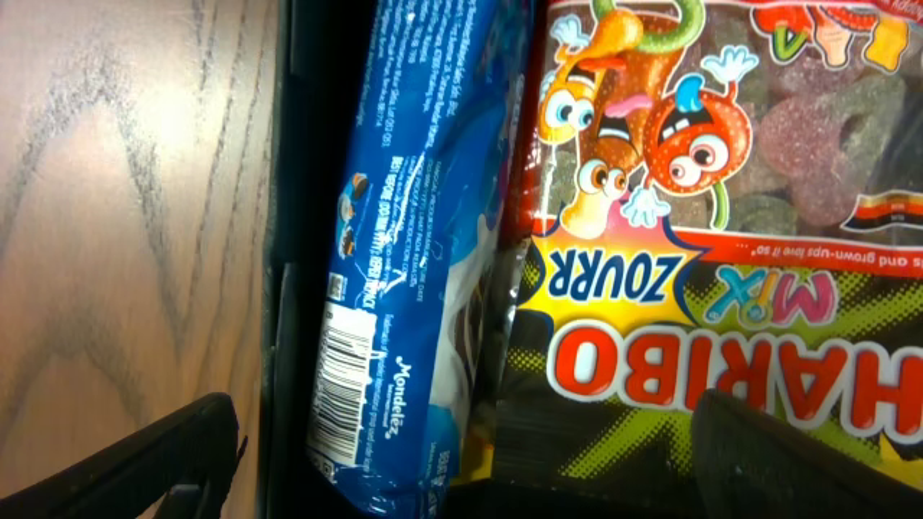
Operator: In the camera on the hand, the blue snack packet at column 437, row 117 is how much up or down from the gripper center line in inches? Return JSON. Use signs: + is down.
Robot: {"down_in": -2.2}
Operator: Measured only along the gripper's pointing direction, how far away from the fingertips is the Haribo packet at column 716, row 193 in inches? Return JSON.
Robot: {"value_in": 1.5}
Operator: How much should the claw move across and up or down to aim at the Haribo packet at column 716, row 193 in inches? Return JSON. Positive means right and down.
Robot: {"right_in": 2.5, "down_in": -1.5}
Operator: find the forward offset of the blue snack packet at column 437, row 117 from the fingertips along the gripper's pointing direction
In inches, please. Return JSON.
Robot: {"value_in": 1.3}
